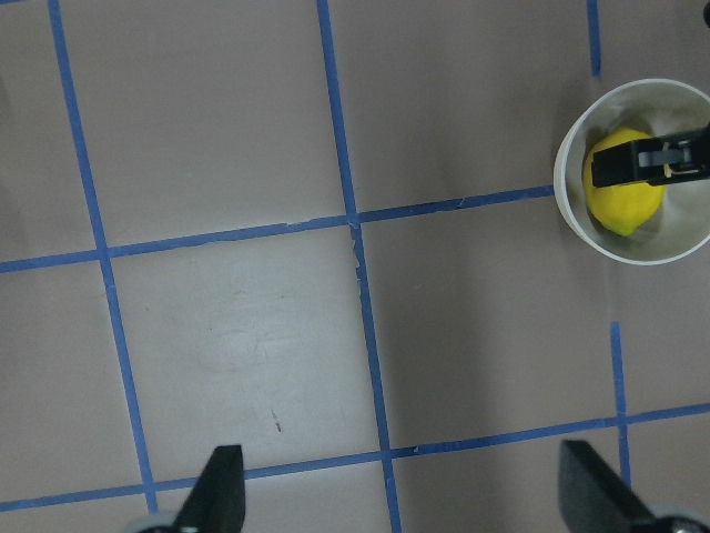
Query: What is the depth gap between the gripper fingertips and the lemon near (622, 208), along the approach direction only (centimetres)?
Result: For the fingertips to be even with the lemon near (622, 208), the arm must advance 29.1 cm.
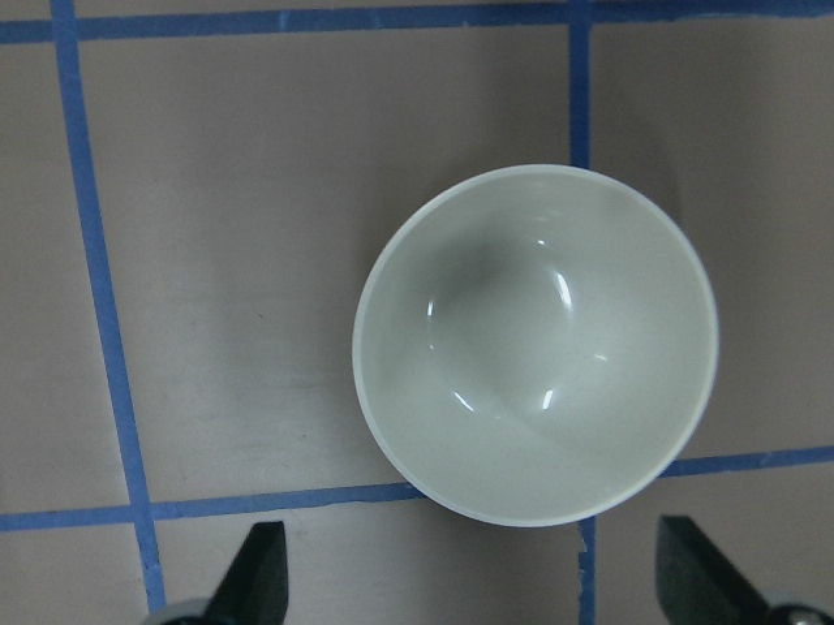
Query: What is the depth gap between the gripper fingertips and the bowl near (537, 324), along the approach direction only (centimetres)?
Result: For the fingertips to be even with the bowl near (537, 324), the arm must advance 15.7 cm.
